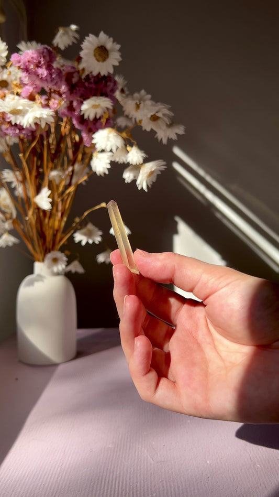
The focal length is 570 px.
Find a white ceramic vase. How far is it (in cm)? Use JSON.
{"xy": [45, 317], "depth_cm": 63.1}
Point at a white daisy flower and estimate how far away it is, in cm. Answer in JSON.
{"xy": [99, 54], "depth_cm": 54.9}
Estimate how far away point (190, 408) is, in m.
0.440
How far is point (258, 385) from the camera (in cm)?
41.7
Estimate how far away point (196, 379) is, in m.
0.448
